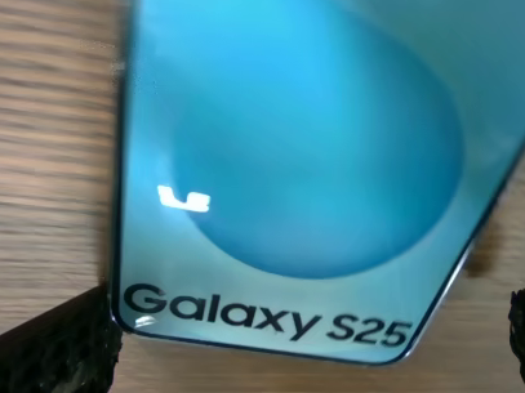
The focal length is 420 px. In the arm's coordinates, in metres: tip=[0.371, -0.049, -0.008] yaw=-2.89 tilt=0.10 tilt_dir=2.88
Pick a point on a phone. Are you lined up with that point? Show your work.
Phone: at (347, 53)
Going straight down, the gripper lands at: (320, 310)
Error right in the picture ≈ 0.005 m
Error up in the picture ≈ 0.058 m
Picture right, in the arm's axes = (cos(yaw), sin(yaw)) = (cos(-2.89), sin(-2.89)) = (-0.969, -0.249)
Picture up, in the arm's axes = (-sin(yaw), cos(yaw)) = (0.249, -0.969)
Move = error right · picture right + error up · picture up = 0.005 · (-0.969, -0.249) + 0.058 · (0.249, -0.969) = (0.010, -0.057) m
Goal = tip + move = (0.371, -0.049) + (0.010, -0.057) = (0.381, -0.106) m
Distance to move = √(0.010² + (-0.057)²) = 0.058 m
Lined up (within 0.02 m)? 0.058 ≥ 0.02, so no
